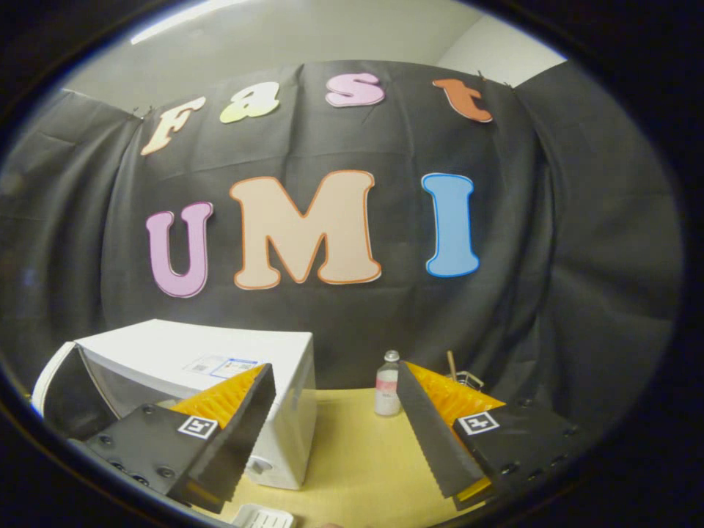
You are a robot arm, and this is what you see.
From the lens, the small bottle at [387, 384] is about 419 millimeters away.
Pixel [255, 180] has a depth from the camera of 543 millimeters.
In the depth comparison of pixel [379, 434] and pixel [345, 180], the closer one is pixel [379, 434].
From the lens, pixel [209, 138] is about 554 millimeters away.
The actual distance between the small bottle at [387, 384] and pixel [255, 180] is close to 632 millimeters.
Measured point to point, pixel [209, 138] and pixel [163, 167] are 209 millimeters apart.
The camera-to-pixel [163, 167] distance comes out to 549 millimeters.
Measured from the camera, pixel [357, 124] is 555 millimeters away.
